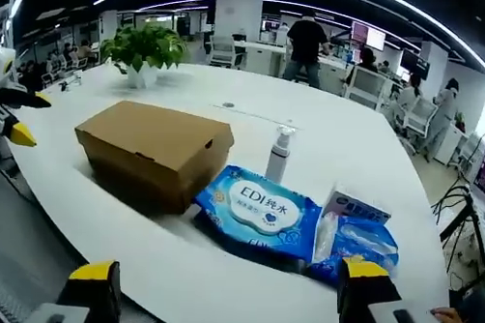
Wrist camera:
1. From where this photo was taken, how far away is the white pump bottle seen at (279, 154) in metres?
0.316 m
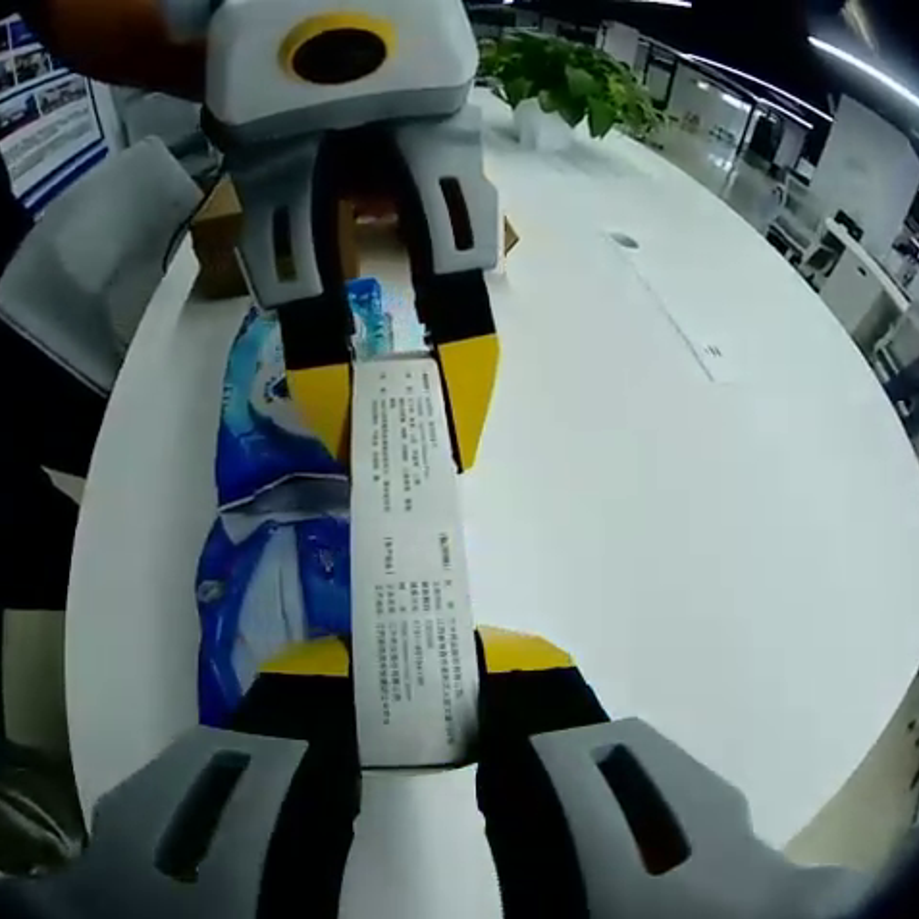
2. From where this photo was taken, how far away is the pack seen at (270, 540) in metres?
0.180 m
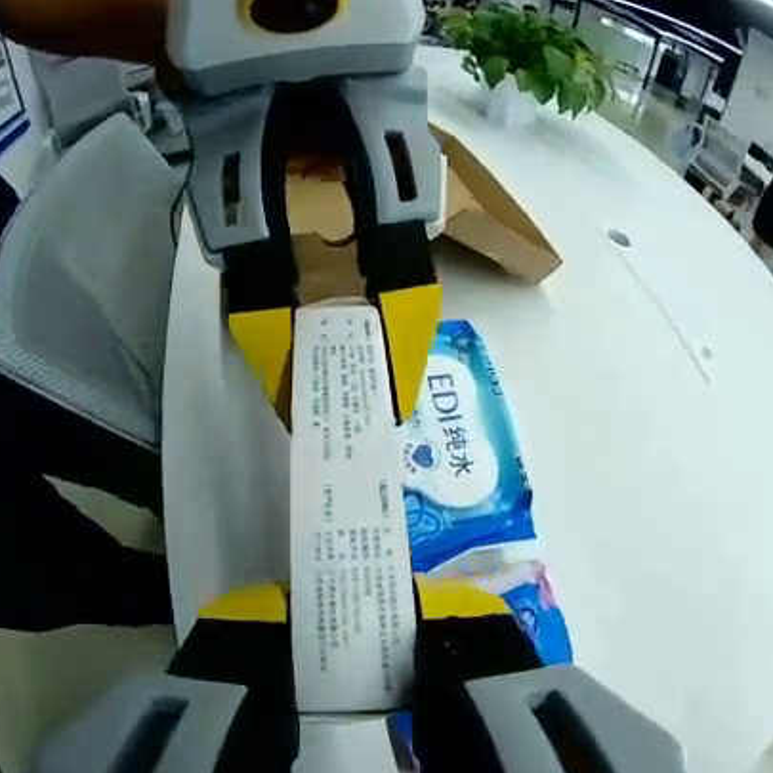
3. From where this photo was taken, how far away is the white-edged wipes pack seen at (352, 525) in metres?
0.092 m
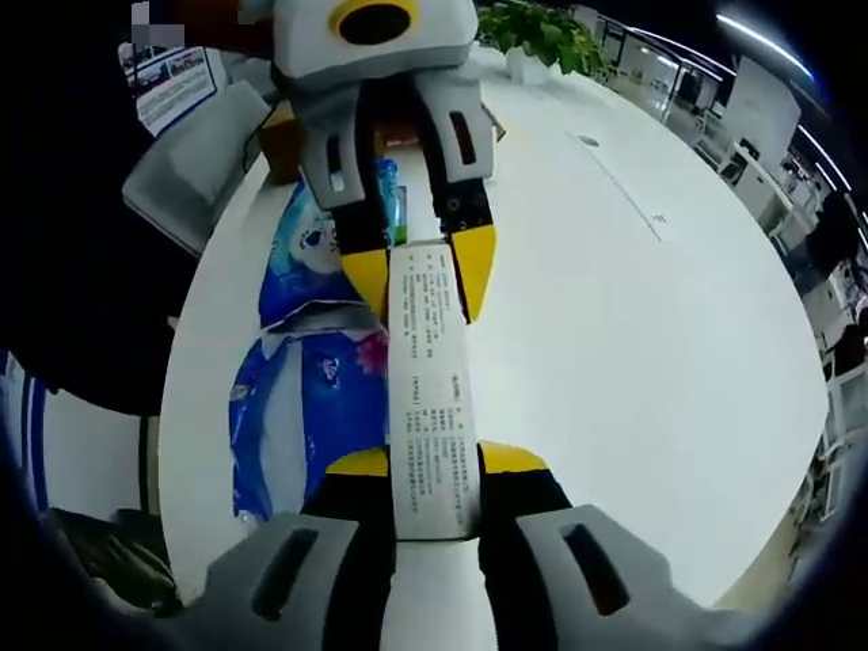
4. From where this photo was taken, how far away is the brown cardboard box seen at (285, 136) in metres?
0.256 m
